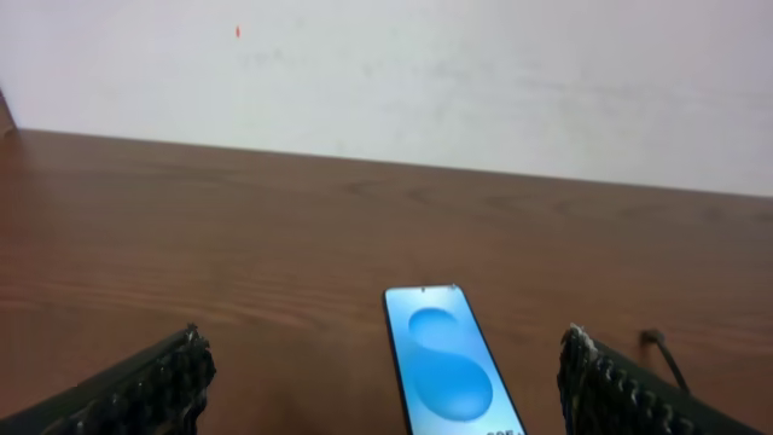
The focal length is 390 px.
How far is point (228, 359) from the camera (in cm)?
28.2
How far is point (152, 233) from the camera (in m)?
0.400
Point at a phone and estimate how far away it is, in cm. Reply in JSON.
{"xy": [457, 404], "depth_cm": 26.3}
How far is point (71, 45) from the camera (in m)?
0.529
